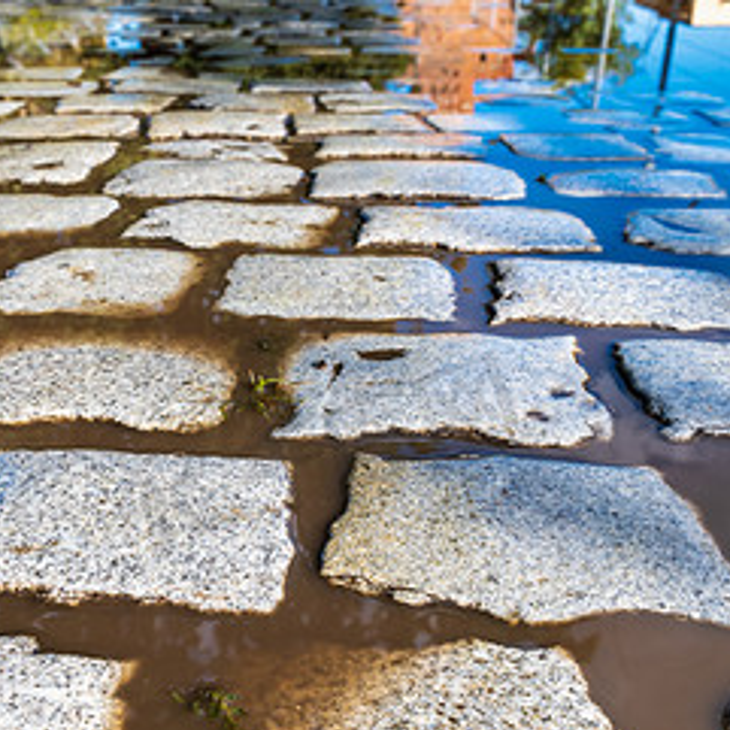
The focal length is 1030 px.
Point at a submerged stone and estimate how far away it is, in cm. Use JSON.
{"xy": [528, 540], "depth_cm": 44.4}
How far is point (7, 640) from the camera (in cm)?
39.6
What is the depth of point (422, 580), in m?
0.425
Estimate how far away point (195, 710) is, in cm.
37.4
